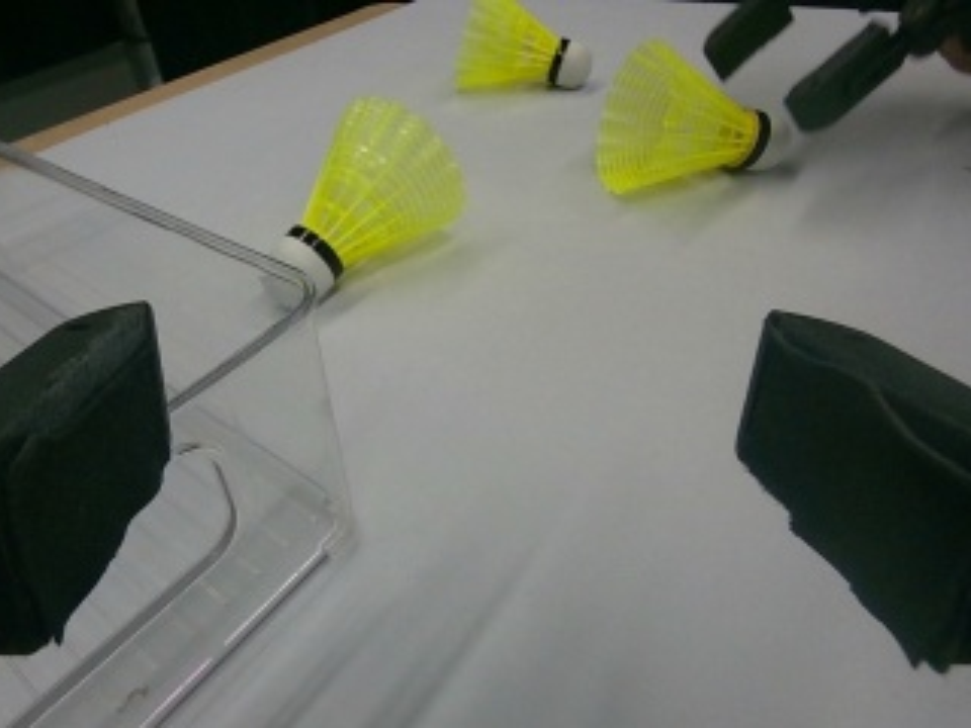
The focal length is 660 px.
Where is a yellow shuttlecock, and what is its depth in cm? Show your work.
Pixel: (386, 198)
Edge pixels: (349, 269), (423, 120)
Size in pixels = √((423 − 349)² + (269 − 120)²) = 166 px
True size ≈ 6.5 cm
Distance = focal length × true size / size in pixels = 660 × 6.5 / 166 = 25.8 cm
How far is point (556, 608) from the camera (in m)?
0.16
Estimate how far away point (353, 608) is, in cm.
16.2
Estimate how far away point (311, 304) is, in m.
0.12
